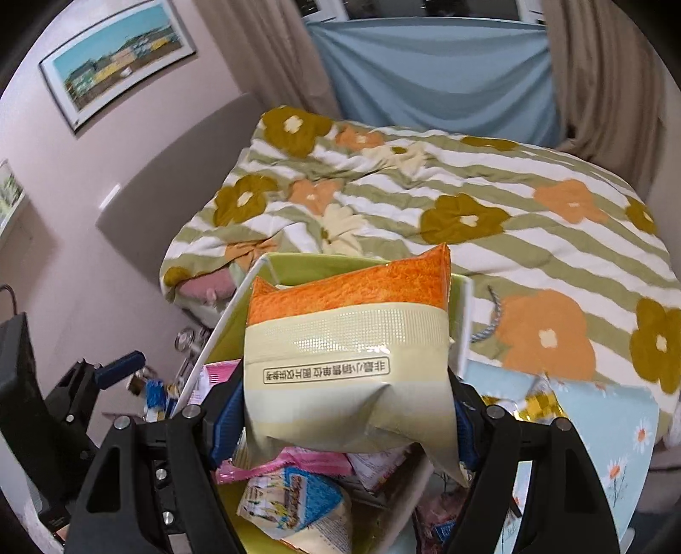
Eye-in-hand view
**Question:** Which is the more distant of pixel (436, 123) and pixel (382, 512)?
**Answer:** pixel (436, 123)

**Question:** Looking at this photo, is pixel (487, 342) or pixel (196, 102) farther from where the picture was taken?
**Answer:** pixel (196, 102)

**Question:** Between pixel (281, 147) and pixel (218, 208), what's the distance (m)?
**Answer:** 0.359 m

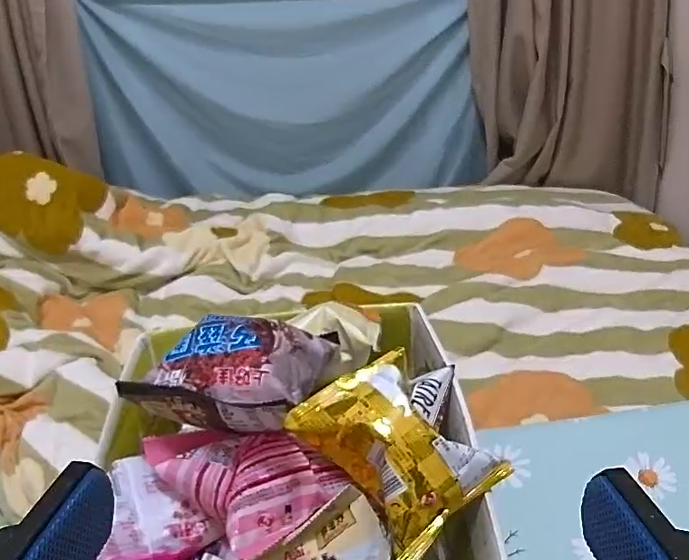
**Question:** Which is the more distant of pixel (111, 374) and pixel (602, 246)?
**Answer:** pixel (602, 246)

**Question:** Looking at this photo, is pixel (364, 240) or pixel (187, 54) farther from where the picture was taken?
**Answer:** pixel (187, 54)

**Question:** Between pixel (443, 244) and pixel (111, 374), what's the distance (m)?
**Answer:** 0.736 m

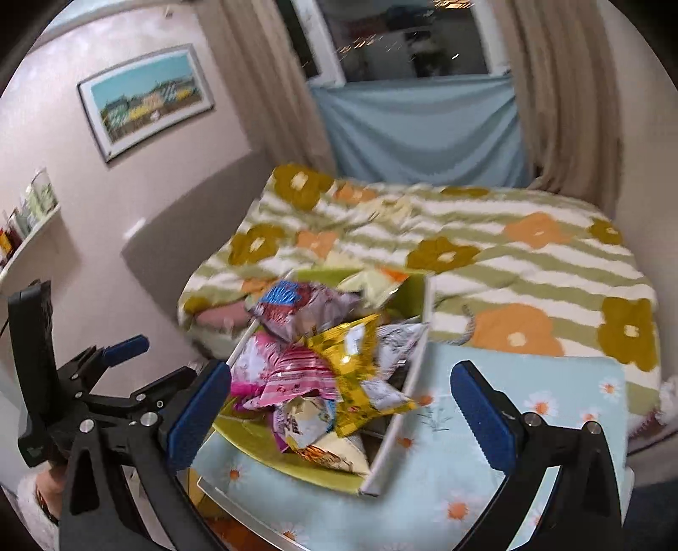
**Question:** Which is the more distant of pixel (333, 140) and pixel (494, 179)?
**Answer:** pixel (333, 140)

**Question:** Looking at this photo, is pixel (295, 246) or pixel (433, 173) farther from where the picture was taken?
**Answer:** pixel (433, 173)

**Question:** Between pixel (434, 319) and pixel (433, 173), what's the distance (m)?
**Answer:** 1.092 m

